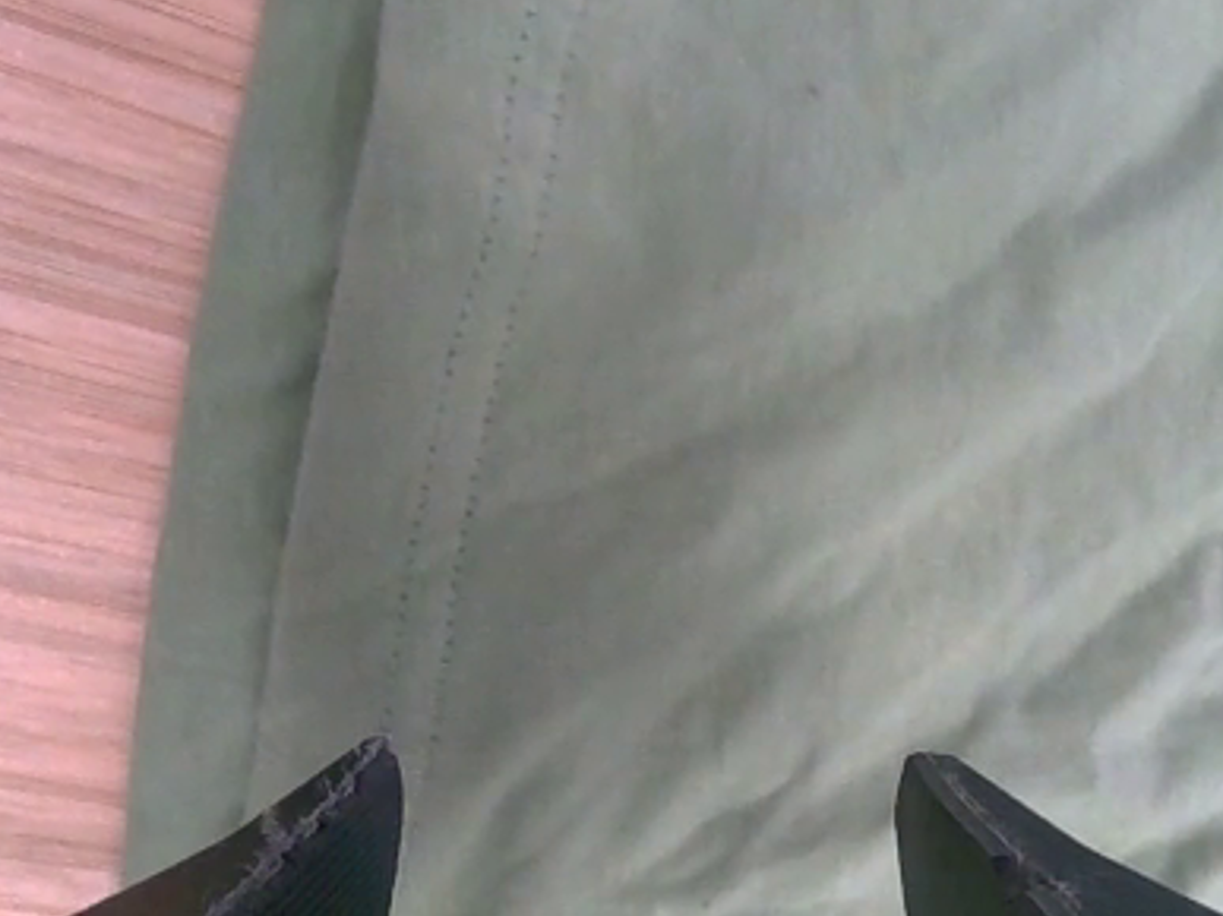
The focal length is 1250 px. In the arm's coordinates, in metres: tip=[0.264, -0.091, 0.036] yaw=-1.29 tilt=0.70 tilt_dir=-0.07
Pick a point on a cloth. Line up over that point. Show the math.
Cloth: pixel (1057, 320)
Going straight down, the gripper lands at: (607, 717)
Offset right in the picture: about 0.066 m
Offset up in the picture: about 0.054 m
Picture right, in the arm's axes = (cos(yaw), sin(yaw)) = (cos(-1.29), sin(-1.29)) = (0.277, -0.961)
Picture up, in the arm's axes = (-sin(yaw), cos(yaw)) = (0.961, 0.277)
Move = offset right * picture right + offset up * picture up = 0.066 * (0.277, -0.961) + 0.054 * (0.961, 0.277) = (0.070, -0.048) m
Goal = tip + move = (0.264, -0.091) + (0.070, -0.048) = (0.334, -0.139) m
Length of the move = sqrt(0.070^2 + (-0.048)^2) = 0.085 m
Lined up before the move (within 0.02 m)? 0.085 >= 0.02, so no
